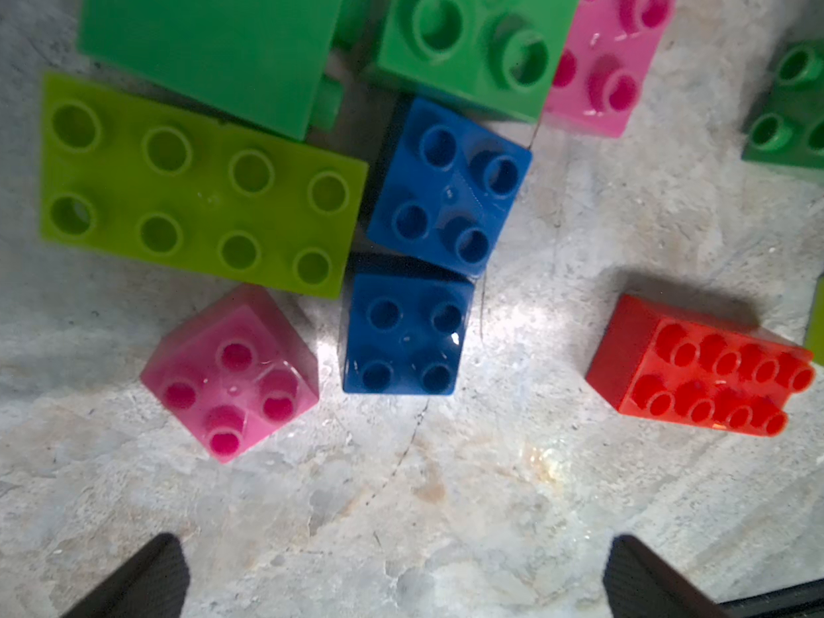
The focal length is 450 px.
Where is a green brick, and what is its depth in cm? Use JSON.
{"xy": [171, 186], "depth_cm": 9.2}
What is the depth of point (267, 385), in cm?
11.0
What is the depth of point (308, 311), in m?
0.128
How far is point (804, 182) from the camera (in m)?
0.148
